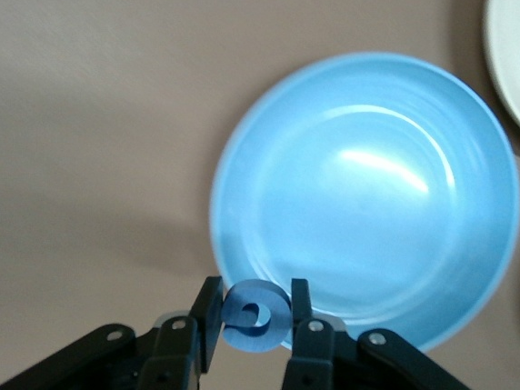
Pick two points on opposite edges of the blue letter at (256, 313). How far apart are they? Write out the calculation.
Physical size ≈ 2.9 cm
Edges: (256, 279), (256, 352)
Size in the image = 352 - 279 = 73 px
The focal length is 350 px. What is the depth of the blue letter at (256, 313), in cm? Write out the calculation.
Distance = focal length × physical size / size in the image = 350 × 2.9 / 73 = 13.9 cm
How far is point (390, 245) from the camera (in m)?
0.245
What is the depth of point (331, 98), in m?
0.222
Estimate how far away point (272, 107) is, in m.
0.206
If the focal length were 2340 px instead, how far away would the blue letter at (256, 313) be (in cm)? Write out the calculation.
Distance = focal length × physical size / size in the image = 2340 × 2.9 / 73 = 93.0 cm
